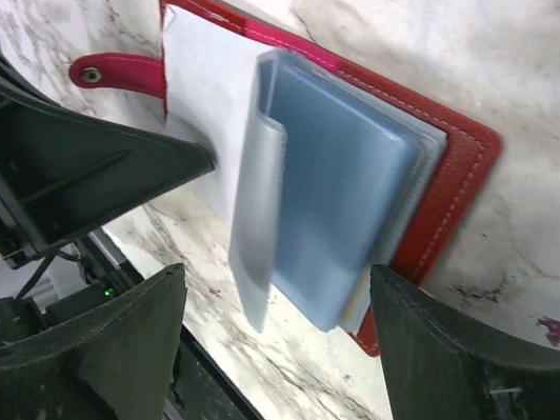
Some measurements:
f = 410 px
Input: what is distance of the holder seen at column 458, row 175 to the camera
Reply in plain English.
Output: About 4.7 in.
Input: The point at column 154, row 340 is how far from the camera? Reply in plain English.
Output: That's 4.5 in.
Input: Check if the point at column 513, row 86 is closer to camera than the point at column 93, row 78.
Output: yes
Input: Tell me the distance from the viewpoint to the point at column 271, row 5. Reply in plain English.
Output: Its depth is about 6.0 in.
